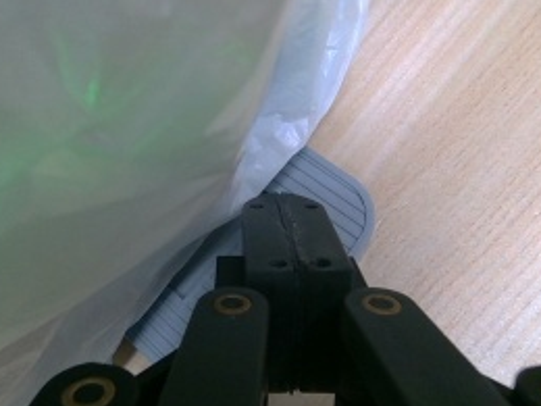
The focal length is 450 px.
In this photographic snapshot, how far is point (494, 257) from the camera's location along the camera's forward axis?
116mm

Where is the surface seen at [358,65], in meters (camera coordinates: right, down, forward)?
(0.027, -0.043, 0.144)

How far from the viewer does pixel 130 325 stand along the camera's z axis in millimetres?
105

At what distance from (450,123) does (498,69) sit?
0.023 meters

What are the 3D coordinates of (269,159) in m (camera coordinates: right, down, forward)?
(0.000, -0.011, 0.112)

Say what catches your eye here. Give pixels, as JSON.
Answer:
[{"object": "white plastic bin bag", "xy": [32, 119]}, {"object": "grey ribbed pedal", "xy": [329, 198]}]

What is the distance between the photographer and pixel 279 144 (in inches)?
4.51

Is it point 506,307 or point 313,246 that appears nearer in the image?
point 313,246

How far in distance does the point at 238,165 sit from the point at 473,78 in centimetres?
7.8

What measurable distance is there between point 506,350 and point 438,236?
0.031m

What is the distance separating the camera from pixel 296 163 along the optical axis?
121 mm

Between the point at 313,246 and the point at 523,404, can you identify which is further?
the point at 313,246

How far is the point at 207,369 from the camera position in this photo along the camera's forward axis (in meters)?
0.056

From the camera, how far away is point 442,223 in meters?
0.121

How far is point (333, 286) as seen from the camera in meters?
0.077

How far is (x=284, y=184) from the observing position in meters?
0.116

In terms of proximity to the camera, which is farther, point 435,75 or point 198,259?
point 435,75

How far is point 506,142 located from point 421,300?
51 millimetres
